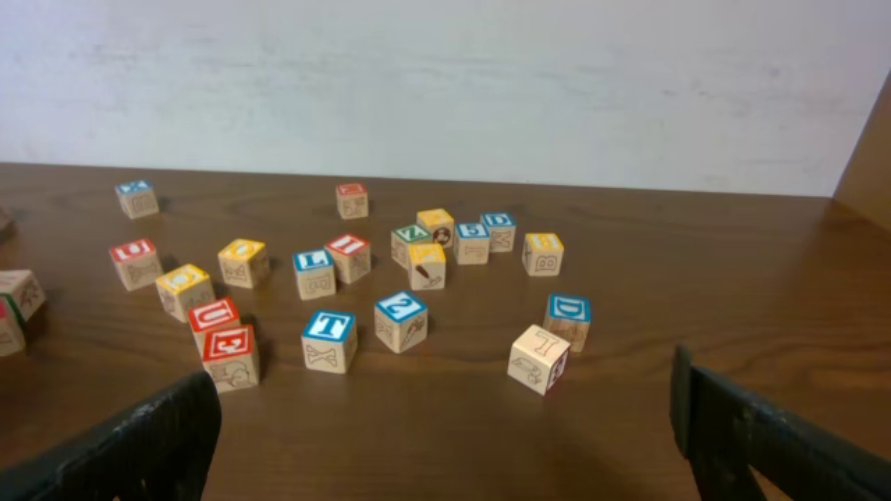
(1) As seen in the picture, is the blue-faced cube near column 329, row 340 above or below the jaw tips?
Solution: Above.
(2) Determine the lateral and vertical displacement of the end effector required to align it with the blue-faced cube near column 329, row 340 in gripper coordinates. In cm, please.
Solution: 7.6 centimetres to the left, 11.1 centimetres down.
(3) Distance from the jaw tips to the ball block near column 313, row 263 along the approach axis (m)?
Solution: 0.267 metres.
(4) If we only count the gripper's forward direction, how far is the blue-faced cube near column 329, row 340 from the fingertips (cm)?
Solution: 17.8 centimetres.
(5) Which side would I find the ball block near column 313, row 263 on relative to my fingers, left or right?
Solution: Left.
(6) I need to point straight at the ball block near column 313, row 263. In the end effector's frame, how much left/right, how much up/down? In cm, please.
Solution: 10.9 centimetres to the left, 9.8 centimetres down.
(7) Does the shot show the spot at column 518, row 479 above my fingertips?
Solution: No.
